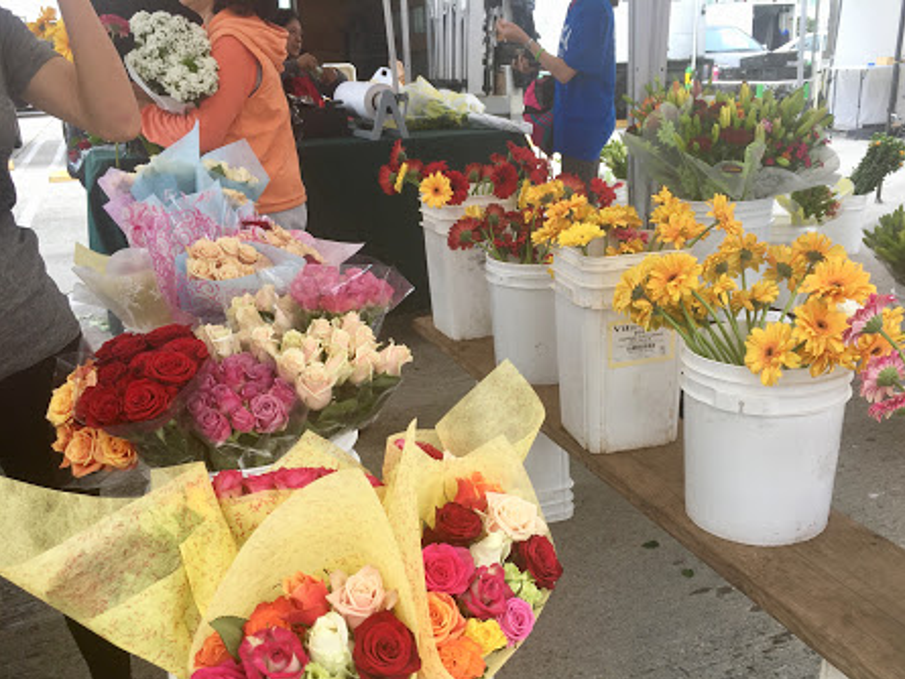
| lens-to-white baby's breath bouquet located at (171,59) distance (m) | 3.2 |
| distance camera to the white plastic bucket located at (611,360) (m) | 2.4 |
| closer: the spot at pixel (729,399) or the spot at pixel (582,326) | spot at pixel (729,399) |
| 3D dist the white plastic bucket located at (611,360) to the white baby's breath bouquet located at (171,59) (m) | 1.5 |
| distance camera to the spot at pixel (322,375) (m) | 2.1 |
